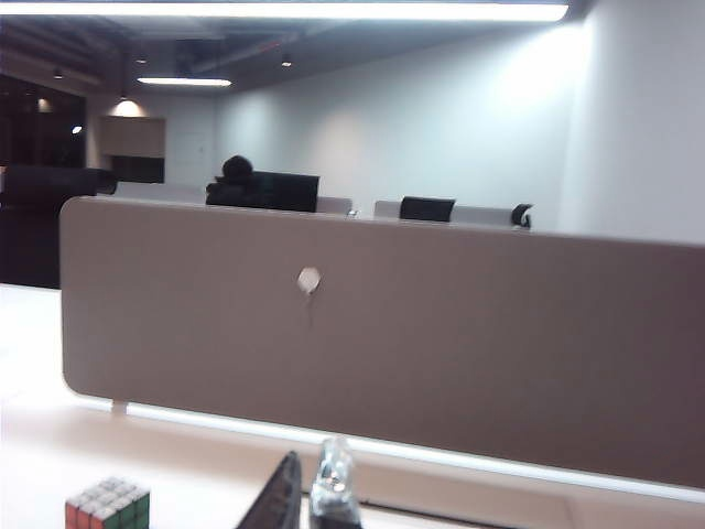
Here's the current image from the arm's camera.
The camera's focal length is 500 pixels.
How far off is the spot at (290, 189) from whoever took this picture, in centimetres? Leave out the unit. 338.3
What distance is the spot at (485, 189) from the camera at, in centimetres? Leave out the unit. 332.6
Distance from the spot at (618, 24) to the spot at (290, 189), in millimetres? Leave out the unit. 2066
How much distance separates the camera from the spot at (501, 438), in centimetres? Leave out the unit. 69.7
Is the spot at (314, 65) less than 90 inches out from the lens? no
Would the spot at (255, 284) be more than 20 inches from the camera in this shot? yes
